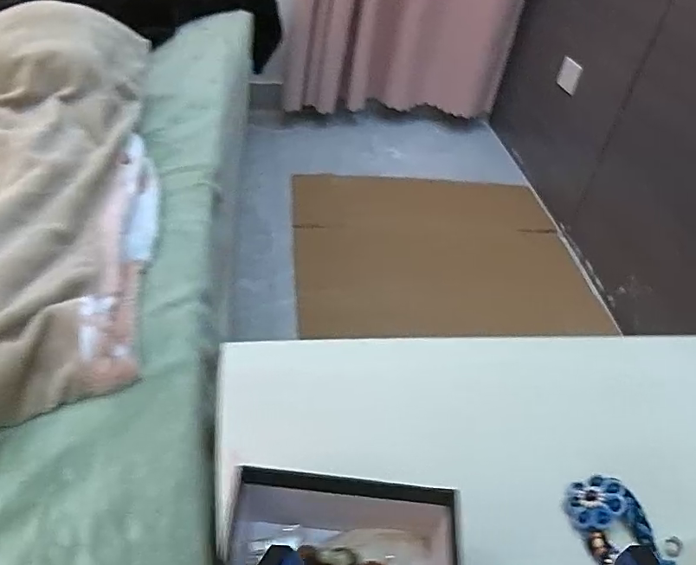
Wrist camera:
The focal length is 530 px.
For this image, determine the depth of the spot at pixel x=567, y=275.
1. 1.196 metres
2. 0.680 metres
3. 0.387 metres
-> 1
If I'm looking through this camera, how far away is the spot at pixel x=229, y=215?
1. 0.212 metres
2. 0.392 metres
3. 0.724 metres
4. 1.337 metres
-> 3
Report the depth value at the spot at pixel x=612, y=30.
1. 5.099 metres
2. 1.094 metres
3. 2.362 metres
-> 2
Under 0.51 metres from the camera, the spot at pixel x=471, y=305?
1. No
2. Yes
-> 1
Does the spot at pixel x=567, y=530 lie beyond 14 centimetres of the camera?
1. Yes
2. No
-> 1
